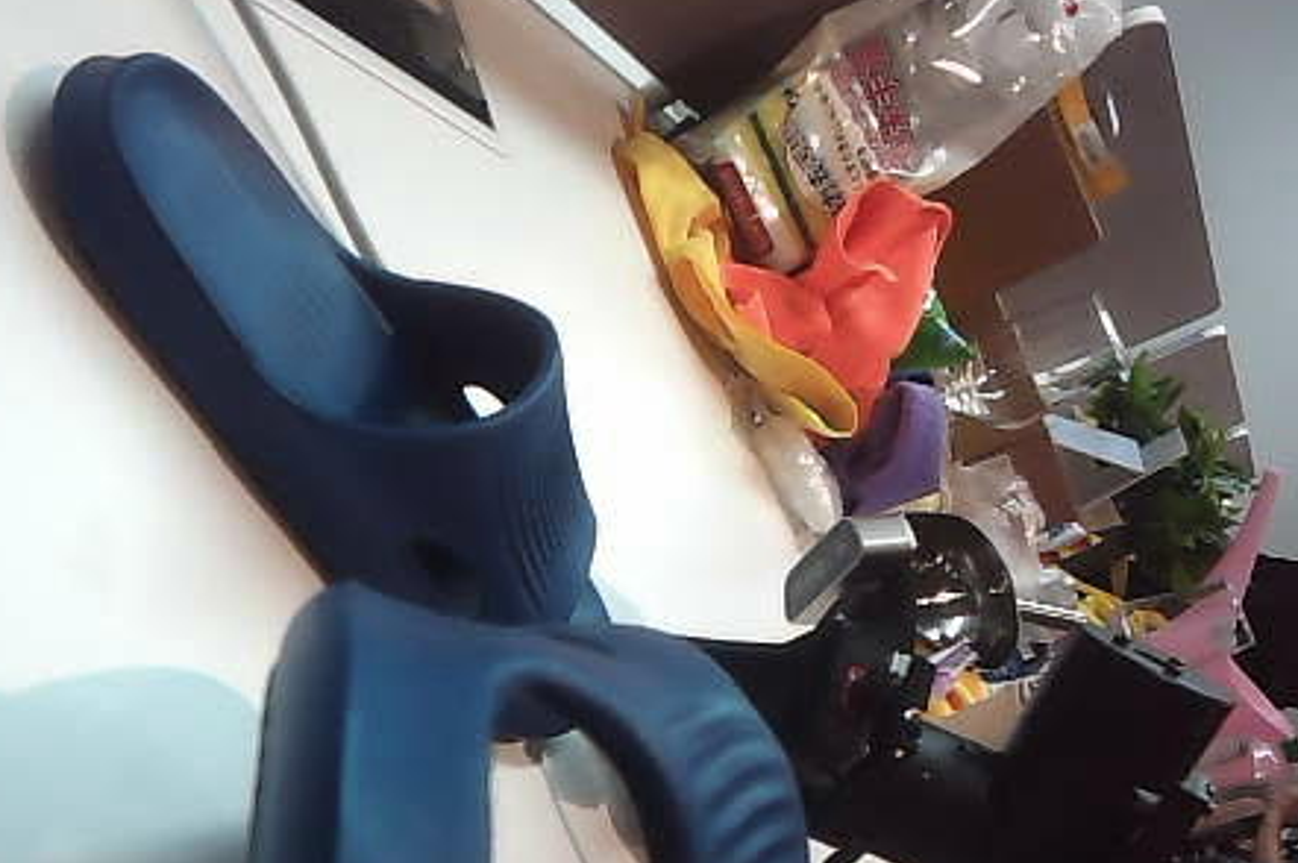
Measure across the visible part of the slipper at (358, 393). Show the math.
Actual span ≈ 21.4 cm
Edge pixels: (55, 183), (589, 553)
Span in pixels = √((589 − 55)² + (553 − 183)²) = 650 px
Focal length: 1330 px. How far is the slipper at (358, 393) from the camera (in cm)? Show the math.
Distance = focal length × actual span ÷ span in pixels = 1330 × 21.4 ÷ 650 = 43.8 cm
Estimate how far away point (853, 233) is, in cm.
85.5
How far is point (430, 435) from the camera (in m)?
0.407
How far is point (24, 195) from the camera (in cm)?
39.4
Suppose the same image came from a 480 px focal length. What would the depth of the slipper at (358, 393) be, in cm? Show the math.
Distance = focal length × actual span ÷ span in pixels = 480 × 21.4 ÷ 650 = 15.8 cm
